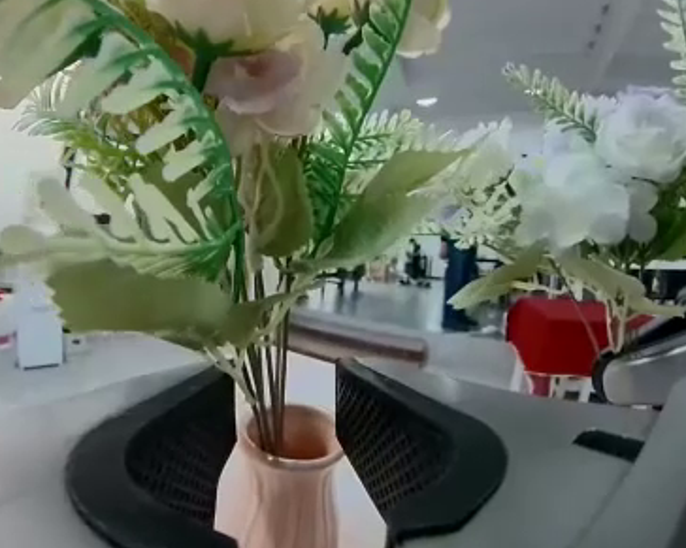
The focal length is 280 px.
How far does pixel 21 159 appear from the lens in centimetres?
120.9

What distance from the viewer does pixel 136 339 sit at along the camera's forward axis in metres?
2.007

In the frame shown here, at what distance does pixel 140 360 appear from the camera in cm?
175.9

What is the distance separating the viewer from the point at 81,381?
4.340 feet

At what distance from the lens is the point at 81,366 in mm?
1444
